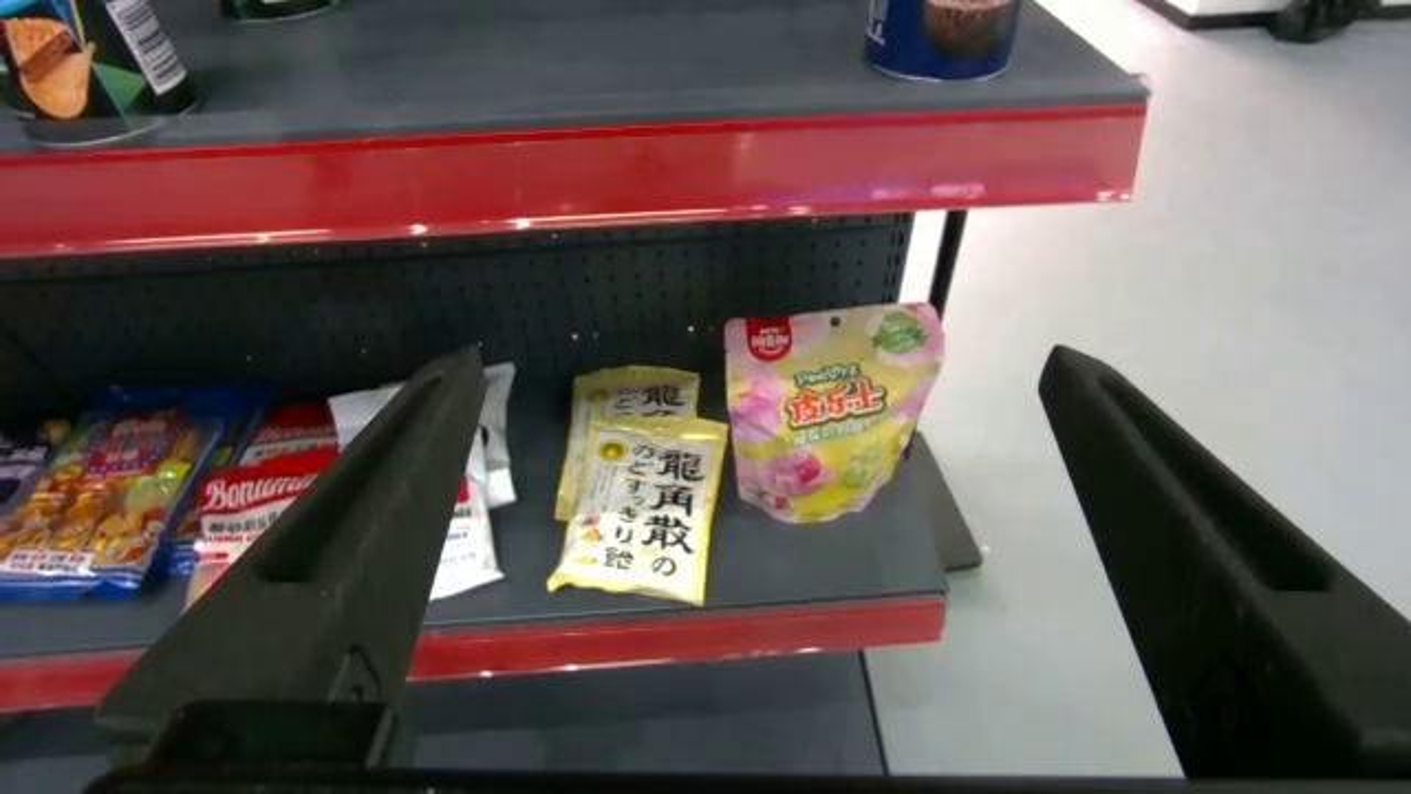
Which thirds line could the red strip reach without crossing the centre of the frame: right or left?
left
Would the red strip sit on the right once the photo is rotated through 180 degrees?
yes
